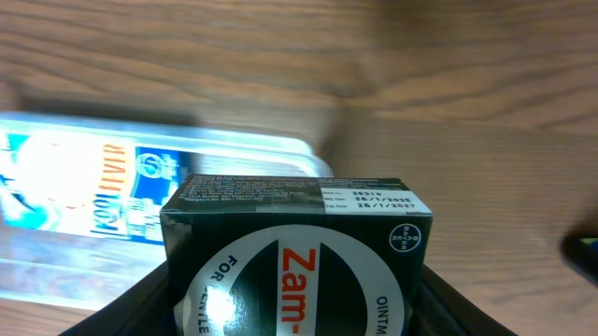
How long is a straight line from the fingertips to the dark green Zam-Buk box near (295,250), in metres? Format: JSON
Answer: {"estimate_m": 0.030}
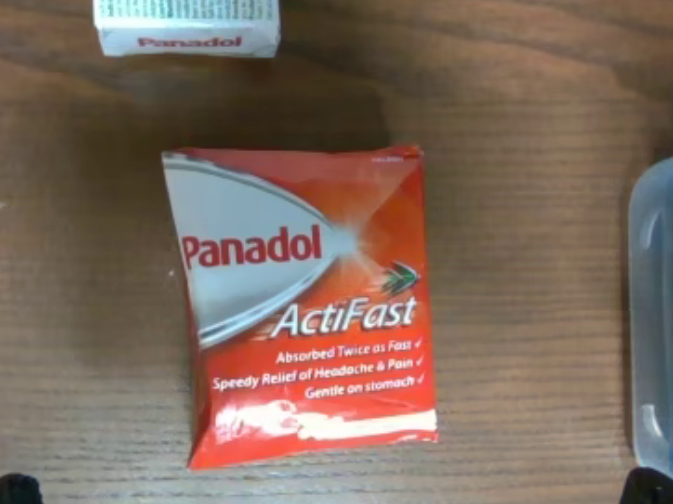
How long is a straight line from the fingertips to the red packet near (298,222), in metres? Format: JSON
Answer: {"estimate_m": 0.079}
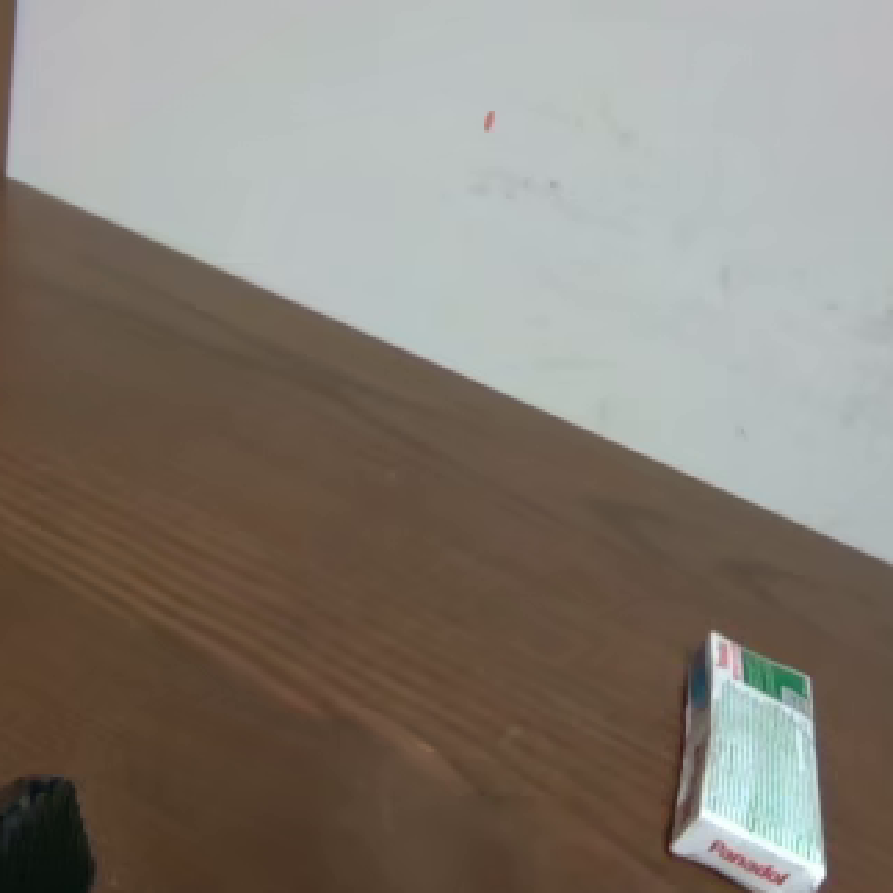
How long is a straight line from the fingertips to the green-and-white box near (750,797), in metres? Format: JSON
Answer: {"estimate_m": 0.259}
